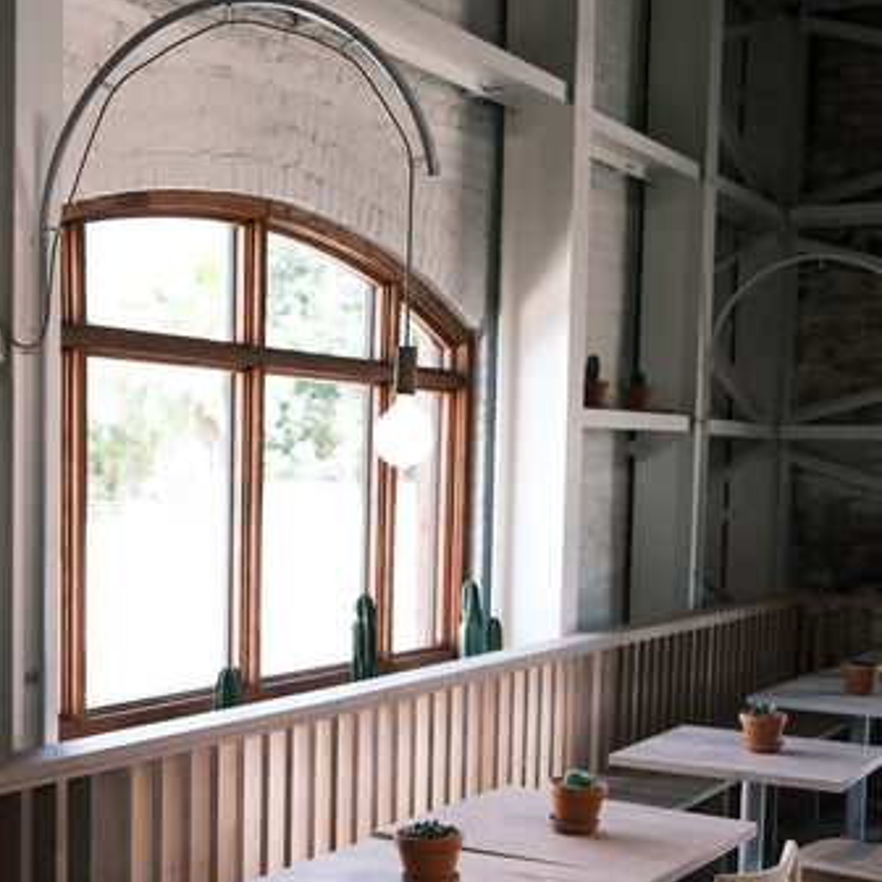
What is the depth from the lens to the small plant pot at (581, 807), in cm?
433.2
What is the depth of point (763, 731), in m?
5.62
